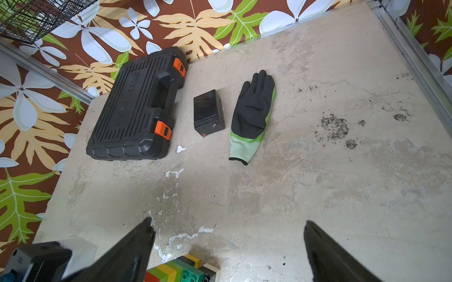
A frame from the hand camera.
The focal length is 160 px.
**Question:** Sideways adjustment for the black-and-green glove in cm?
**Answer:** 6.9 centimeters to the right

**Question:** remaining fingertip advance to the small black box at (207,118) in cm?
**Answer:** 32.1 centimeters

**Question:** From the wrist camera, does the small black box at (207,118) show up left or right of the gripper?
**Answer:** Left

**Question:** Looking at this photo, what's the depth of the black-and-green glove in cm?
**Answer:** 40.1 centimeters

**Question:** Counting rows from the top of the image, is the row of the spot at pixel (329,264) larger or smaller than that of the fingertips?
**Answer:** Larger

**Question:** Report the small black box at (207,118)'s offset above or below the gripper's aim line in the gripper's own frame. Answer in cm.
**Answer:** 4.5 centimeters down

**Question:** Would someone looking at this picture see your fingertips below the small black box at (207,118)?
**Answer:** Yes

